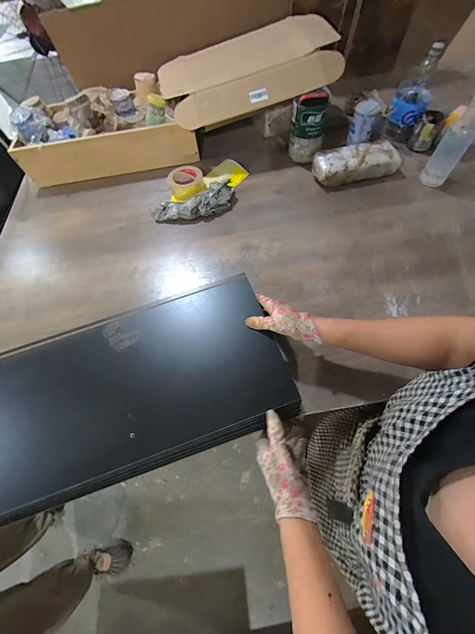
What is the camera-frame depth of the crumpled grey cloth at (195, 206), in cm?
72.0
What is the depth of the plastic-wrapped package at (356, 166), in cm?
74.1
